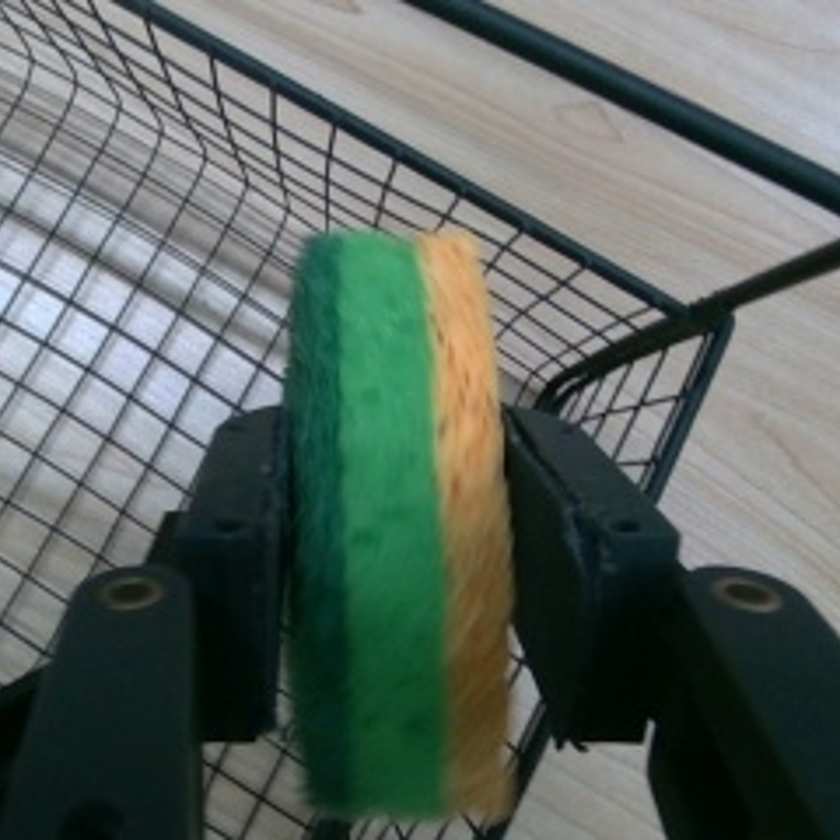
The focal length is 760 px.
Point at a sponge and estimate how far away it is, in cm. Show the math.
Location: (400, 526)
Endpoints: (297, 527), (510, 524)
Size in the image = sqrt((510 - 297)^2 + (527 - 524)^2) = 213 px
Actual size ≈ 2.4 cm
Distance = focal length * actual size / size in the image = 760 * 2.4 / 213 = 8.6 cm
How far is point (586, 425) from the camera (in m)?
0.204
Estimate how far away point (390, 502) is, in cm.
8.2
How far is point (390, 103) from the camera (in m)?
0.216
